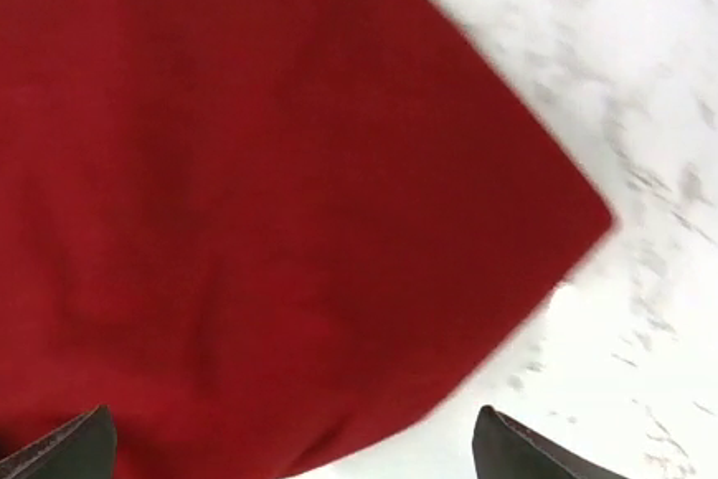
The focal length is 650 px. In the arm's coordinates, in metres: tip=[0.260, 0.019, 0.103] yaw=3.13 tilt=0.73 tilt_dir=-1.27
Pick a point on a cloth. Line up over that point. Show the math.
Cloth: pixel (212, 190)
Where the gripper would land: (354, 355)
Gap right in the picture: about -0.054 m
Gap up in the picture: about 0.057 m
Picture right, in the arm's axes = (cos(yaw), sin(yaw)) = (cos(3.13), sin(3.13)) = (-1.000, 0.012)
Picture up, in the arm's axes = (-sin(yaw), cos(yaw)) = (-0.012, -1.000)
Move = gap right * picture right + gap up * picture up = -0.054 * (-1.000, 0.012) + 0.057 * (-0.012, -1.000) = (0.053, -0.058) m
New position = tip + move = (0.260, 0.019) + (0.053, -0.058) = (0.313, -0.039) m
Distance to move = sqrt(0.053^2 + (-0.058)^2) = 0.079 m
Already lined up (within 0.02 m)? 0.079 >= 0.02, so no
